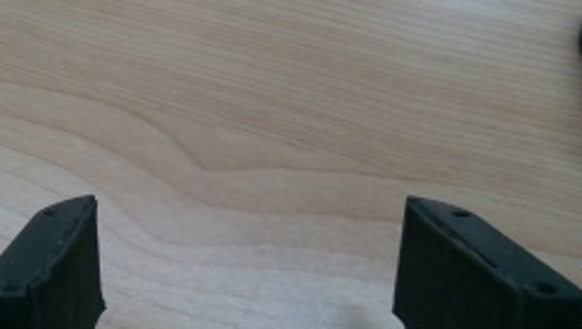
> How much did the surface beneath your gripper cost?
I can't tell what it cost from a photo.
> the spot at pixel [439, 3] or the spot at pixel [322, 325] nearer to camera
The spot at pixel [322, 325].
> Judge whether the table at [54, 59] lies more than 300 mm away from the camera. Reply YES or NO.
NO.
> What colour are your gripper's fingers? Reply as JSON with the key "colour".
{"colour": "black"}
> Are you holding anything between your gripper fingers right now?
No, nothing.
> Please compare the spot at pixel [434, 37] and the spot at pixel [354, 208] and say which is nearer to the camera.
The spot at pixel [354, 208].
